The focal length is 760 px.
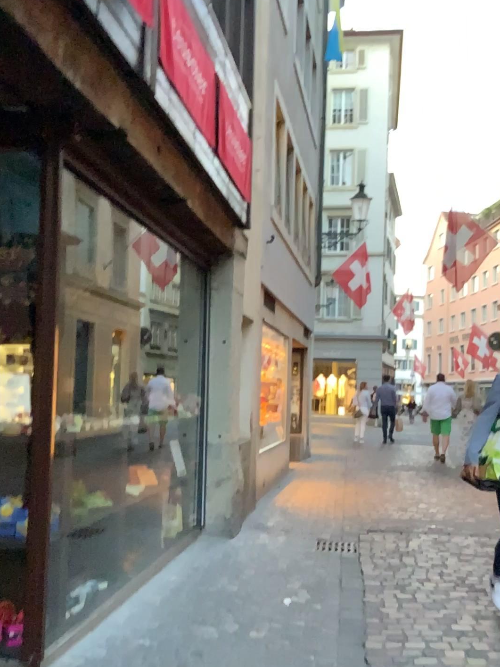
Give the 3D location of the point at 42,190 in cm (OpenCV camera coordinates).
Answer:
(-94, -64, 345)

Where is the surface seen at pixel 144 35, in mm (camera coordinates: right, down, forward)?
(-497, -1412, 3644)

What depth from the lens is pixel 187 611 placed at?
449cm

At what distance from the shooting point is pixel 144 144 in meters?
4.19

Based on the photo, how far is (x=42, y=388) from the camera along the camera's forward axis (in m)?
3.40

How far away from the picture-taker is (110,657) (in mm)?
3652

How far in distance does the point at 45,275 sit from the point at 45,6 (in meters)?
1.12

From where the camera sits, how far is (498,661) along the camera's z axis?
3.76m

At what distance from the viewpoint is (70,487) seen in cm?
442

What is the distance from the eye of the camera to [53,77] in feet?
10.1

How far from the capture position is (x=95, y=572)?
4558mm

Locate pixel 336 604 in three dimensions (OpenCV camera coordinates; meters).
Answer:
(0.54, 1.71, 4.72)

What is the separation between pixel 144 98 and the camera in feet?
13.2
